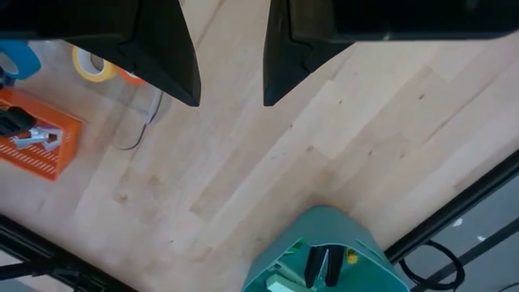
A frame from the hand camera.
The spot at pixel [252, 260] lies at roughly 0.544 m from the camera.
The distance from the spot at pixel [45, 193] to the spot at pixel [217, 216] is 0.362 m.
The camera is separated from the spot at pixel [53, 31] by 0.038 m.
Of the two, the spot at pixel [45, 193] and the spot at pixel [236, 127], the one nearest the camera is the spot at pixel [236, 127].
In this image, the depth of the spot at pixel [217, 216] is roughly 0.510 m.
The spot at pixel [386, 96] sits 0.396 m from the camera.
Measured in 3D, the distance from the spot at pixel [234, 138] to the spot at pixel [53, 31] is 0.409 m.
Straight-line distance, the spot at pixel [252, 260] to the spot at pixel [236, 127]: 0.292 m.
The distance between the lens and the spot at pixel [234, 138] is 0.447 m.
